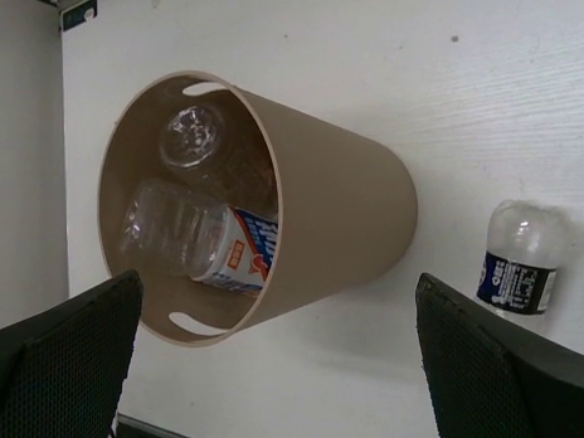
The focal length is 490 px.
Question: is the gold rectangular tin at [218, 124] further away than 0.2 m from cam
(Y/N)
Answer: I can't spot any gold rectangular tin.

